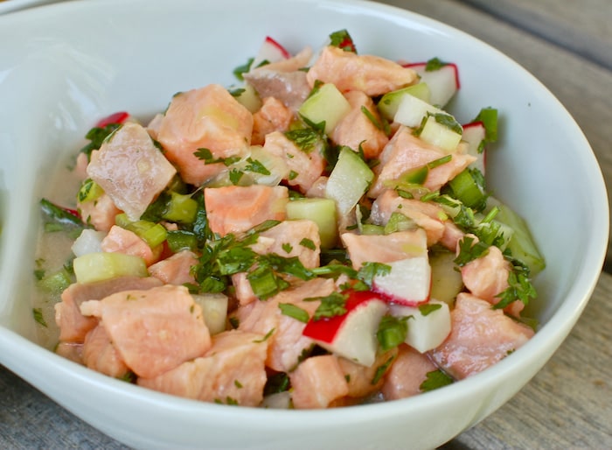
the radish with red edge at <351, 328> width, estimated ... 0.5 inches
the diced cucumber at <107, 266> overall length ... 0.7 inches
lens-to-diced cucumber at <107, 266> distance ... 11.0 inches
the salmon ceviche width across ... 4.9 inches
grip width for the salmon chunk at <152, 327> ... 0.8 inches
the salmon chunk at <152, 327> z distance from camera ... 10.0 inches
